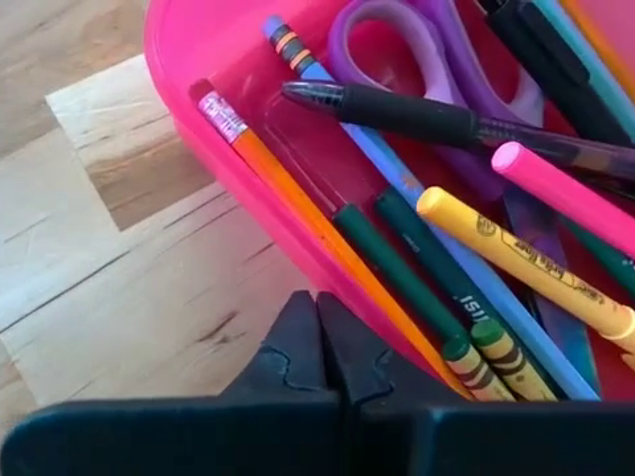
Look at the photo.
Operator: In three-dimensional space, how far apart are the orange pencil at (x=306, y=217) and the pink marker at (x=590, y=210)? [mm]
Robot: 72
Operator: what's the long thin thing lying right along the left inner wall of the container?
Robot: It's an orange pencil with an eraser on its upper end.
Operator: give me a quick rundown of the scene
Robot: A bin full of writing and craft supplies sits on a wood-patterned surface, with pencils, pens, crayons, markers and scissors jumbled together inside. A dark gripper comes in from the bottom edge, with its fingertips near the rim of the bin.
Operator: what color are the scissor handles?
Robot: The scissor handles are purple.
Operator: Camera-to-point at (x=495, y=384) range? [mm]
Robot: 115
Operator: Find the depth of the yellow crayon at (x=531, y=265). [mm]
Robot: 112
